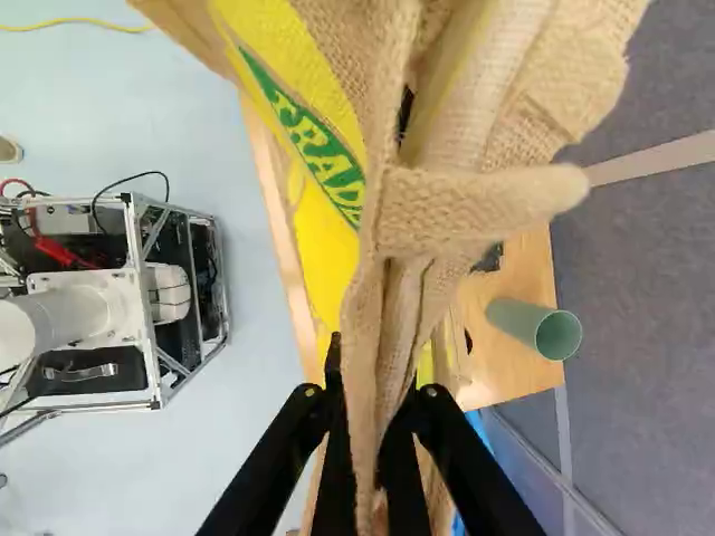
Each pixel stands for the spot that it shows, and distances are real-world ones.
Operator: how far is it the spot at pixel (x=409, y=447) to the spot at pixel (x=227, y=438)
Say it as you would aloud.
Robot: One hundred fifty-three centimetres.
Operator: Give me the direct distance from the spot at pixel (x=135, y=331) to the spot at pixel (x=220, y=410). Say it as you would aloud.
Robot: Seventy-nine centimetres.
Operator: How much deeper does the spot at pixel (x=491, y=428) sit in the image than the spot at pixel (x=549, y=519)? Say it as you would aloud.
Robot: Twenty-seven centimetres.
